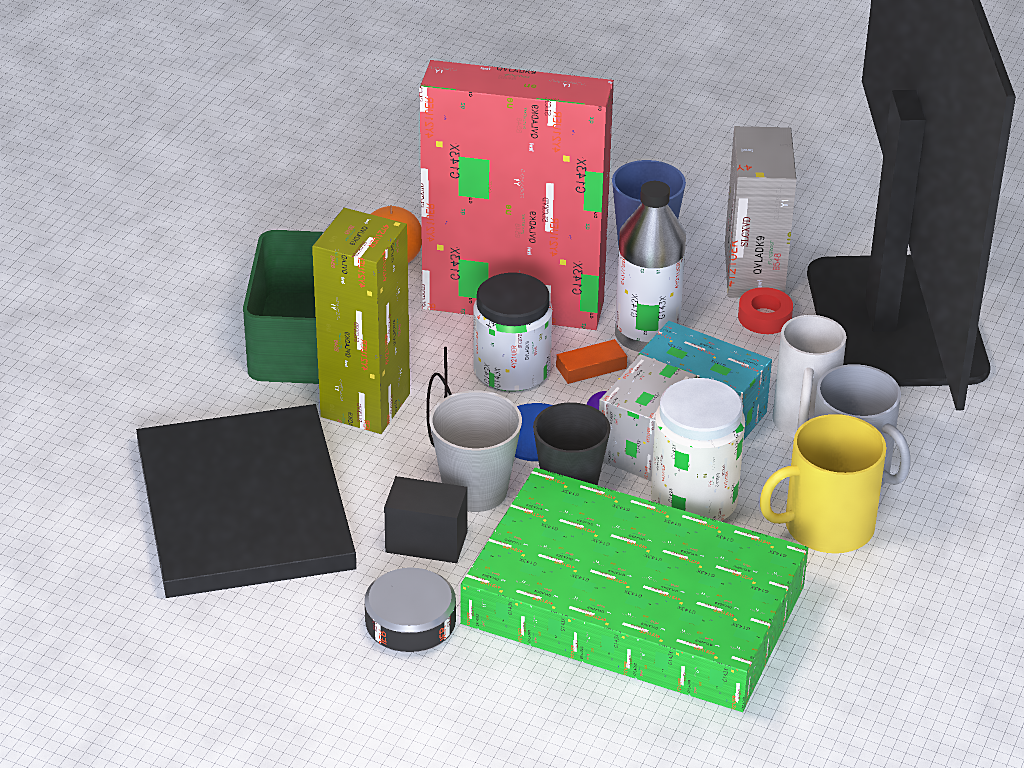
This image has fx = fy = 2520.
### Need the camera-distance difference: the point at (486, 27) minus the bottle at (649, 269).
0.57 m.

### Range to the box at (362, 319)?
2.48 m.

### Please give distance of the point at (465, 129) from the box at (362, 319).
0.24 m.

### Could you check if the mug at (804, 367) is closer to the camera than 4 m? Answer yes or no.
Yes.

### Could you estimate how far the point at (691, 551) is from the camera?
2.36 m.

### How far from the camera would you say the point at (533, 649) is?
2.33 m.

